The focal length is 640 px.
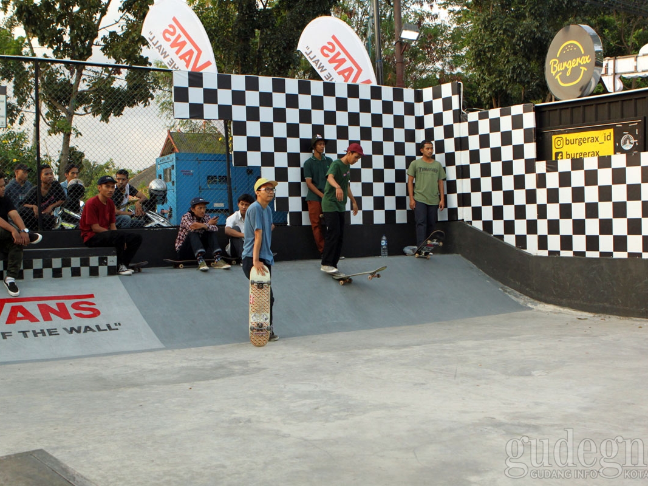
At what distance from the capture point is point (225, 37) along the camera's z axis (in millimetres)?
18324

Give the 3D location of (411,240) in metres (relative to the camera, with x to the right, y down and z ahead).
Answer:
(1.20, -0.03, 8.71)

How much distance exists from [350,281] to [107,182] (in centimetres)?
277

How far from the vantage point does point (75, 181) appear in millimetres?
6976

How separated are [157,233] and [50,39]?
10.3 meters

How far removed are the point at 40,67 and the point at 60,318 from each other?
277cm

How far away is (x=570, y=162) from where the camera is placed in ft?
23.6

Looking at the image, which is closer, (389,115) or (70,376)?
(70,376)

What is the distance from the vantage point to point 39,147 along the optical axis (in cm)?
652

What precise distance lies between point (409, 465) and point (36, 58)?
18.5 ft

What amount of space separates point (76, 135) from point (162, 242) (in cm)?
150

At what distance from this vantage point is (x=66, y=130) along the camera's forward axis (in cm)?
658

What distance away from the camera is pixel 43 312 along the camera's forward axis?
5.65 metres

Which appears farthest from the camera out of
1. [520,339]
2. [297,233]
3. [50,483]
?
[297,233]

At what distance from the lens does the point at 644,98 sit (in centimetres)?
679

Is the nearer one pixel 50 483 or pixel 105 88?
pixel 50 483

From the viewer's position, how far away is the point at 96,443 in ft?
8.96

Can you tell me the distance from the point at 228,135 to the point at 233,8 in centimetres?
1180

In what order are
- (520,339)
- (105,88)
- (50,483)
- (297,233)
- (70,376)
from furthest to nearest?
(297,233), (105,88), (520,339), (70,376), (50,483)

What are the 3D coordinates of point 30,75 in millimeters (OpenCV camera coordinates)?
(-2995, -1715, 6517)

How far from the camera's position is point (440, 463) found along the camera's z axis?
2.43 m

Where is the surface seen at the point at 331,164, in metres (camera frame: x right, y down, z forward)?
(0.09, -0.89, 7.23)

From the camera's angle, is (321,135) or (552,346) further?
(321,135)
